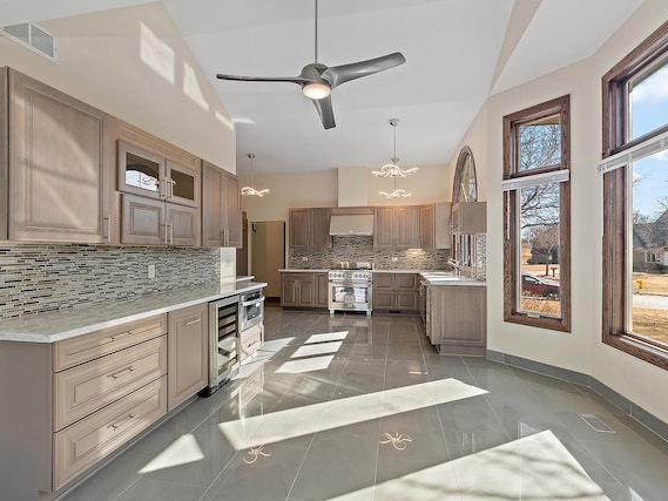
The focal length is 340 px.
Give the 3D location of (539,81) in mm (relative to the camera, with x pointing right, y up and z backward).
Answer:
(2157, 1777, -3570)

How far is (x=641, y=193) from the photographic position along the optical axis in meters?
2.70

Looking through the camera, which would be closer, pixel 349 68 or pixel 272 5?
pixel 349 68

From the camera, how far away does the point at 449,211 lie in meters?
6.70

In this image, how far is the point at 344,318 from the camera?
660cm

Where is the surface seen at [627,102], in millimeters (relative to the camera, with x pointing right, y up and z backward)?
(2448, 1235, -2839)

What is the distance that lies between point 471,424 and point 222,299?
2323mm

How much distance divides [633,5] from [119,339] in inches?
167

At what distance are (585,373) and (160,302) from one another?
388 cm

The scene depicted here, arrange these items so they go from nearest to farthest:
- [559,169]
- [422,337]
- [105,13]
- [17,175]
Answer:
[17,175] < [105,13] < [559,169] < [422,337]

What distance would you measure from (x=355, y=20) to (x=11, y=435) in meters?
4.22

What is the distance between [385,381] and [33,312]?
2826 millimetres

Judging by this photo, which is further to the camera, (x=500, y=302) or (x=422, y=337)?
(x=422, y=337)

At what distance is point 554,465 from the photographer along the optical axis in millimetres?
2019

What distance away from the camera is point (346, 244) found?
25.2 ft

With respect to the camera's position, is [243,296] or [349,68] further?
[243,296]

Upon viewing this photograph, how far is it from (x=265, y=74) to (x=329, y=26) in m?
1.08

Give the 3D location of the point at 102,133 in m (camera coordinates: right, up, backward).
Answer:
(-1.52, 0.77, -2.21)

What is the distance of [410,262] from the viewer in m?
7.44

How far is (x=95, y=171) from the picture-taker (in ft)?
7.12

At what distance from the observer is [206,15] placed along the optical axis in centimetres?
361

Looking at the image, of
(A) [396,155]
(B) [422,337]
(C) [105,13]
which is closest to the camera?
(C) [105,13]

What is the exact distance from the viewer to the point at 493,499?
5.75 ft
